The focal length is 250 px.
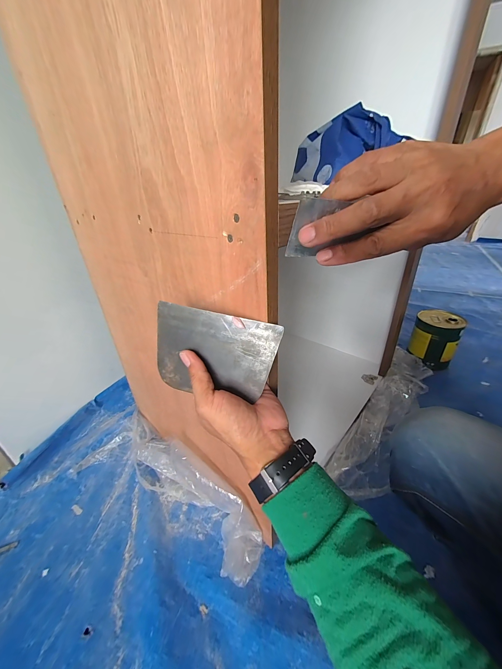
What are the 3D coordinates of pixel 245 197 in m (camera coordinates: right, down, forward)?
(-0.005, -0.123, 0.227)

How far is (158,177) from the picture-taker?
11.72 inches

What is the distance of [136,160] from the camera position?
1.026 feet

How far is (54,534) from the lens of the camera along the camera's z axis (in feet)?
1.85

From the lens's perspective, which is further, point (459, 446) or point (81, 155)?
point (81, 155)

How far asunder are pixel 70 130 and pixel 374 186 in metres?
0.47

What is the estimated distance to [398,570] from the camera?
19.6 centimetres

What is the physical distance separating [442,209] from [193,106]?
0.23m

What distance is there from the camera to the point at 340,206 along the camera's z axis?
0.21 m

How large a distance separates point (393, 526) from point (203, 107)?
787mm

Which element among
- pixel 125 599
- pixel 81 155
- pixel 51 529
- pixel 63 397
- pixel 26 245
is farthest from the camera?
pixel 63 397

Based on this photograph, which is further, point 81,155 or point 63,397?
point 63,397

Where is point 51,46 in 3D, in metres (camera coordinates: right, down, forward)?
(-0.265, -0.383, 0.336)

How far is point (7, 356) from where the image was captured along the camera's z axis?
618 millimetres

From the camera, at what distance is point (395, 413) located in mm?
801

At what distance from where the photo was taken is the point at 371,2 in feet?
2.55

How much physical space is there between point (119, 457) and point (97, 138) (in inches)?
29.60

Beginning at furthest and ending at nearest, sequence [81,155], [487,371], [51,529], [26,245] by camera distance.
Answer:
[487,371] > [26,245] > [51,529] > [81,155]

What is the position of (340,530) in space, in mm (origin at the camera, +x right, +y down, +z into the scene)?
(73, 160, 205)

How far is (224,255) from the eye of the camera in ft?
0.91

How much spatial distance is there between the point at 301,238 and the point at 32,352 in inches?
30.42

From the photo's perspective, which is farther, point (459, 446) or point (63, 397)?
point (63, 397)

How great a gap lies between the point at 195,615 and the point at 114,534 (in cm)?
23.2
